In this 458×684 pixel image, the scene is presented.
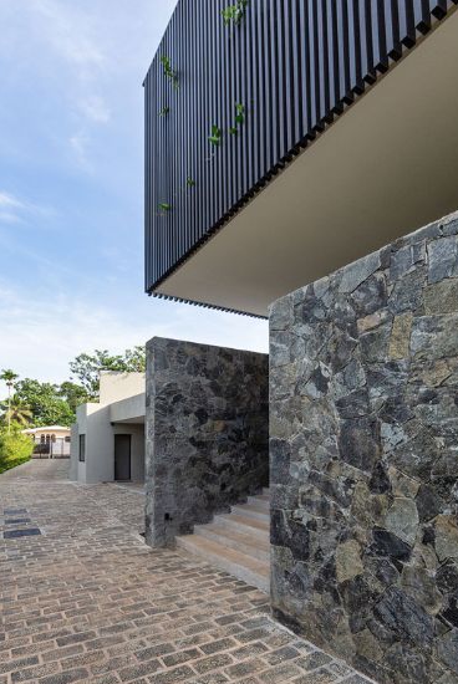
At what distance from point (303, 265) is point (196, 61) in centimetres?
346

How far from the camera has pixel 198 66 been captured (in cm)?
622

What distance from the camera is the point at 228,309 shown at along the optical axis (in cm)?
992

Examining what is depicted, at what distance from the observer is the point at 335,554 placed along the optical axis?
2.95m

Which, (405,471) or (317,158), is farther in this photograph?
(317,158)

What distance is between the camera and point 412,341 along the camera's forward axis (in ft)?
8.21

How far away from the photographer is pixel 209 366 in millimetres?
6323

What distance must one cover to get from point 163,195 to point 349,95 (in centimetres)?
435

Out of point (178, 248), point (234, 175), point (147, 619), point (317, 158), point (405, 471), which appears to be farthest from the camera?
point (178, 248)

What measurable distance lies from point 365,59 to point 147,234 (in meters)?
5.26

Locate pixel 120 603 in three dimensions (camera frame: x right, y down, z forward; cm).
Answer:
(-95, 229, 382)

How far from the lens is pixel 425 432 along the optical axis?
7.85ft

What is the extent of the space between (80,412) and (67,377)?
2599 centimetres

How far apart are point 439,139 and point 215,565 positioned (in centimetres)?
494

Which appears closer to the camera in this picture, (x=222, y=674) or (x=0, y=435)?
(x=222, y=674)

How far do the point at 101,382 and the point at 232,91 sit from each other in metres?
13.1

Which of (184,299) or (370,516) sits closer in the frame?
(370,516)

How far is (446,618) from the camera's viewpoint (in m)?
2.22

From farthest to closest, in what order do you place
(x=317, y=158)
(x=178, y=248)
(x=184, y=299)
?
(x=184, y=299) > (x=178, y=248) > (x=317, y=158)

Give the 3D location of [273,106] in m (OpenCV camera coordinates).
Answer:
(0.47, -2.55, 4.71)

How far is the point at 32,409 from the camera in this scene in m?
44.6

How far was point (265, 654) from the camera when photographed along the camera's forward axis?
2.92 meters

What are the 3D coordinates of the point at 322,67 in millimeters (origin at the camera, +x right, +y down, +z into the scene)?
(848, -2485, 3954)
